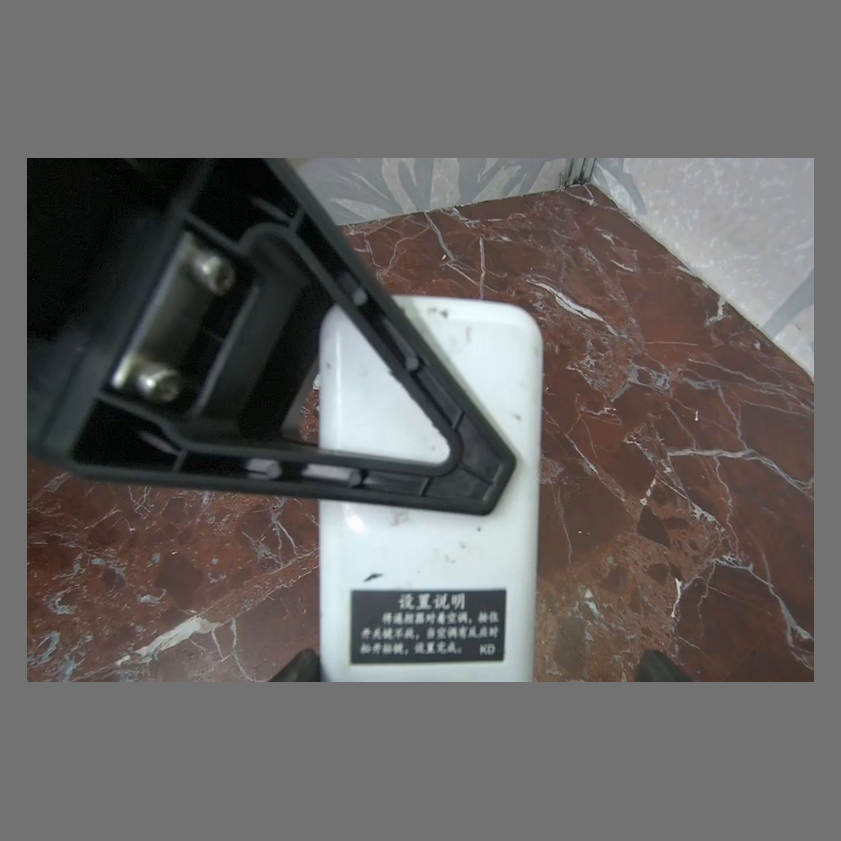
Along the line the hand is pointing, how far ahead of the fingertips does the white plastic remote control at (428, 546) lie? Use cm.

0.7 centimetres

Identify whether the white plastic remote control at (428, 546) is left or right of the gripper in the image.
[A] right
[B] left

B

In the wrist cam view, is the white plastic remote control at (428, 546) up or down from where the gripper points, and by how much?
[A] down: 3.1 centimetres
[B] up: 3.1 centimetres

B

